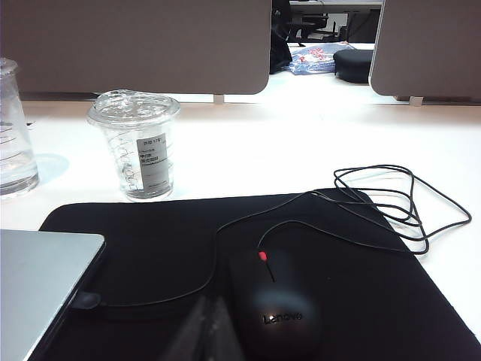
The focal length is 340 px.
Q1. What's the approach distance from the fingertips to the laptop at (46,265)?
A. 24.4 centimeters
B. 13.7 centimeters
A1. B

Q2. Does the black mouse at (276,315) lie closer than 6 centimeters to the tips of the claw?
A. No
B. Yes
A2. A

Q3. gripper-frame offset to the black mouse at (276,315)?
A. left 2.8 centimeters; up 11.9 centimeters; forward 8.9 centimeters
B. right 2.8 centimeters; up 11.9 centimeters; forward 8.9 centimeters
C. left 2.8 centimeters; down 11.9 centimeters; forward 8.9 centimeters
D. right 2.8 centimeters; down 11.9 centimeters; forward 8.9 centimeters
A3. D

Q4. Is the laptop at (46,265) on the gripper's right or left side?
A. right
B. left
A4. B

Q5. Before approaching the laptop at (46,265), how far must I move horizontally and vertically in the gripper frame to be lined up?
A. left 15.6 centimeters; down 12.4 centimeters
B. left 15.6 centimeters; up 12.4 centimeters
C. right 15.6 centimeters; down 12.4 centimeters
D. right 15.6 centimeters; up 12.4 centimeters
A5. A

